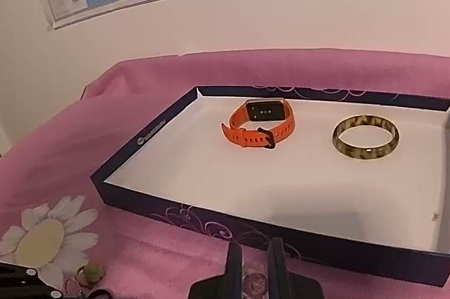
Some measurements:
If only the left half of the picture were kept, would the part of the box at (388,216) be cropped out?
Yes
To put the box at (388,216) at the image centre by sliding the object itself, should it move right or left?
Left
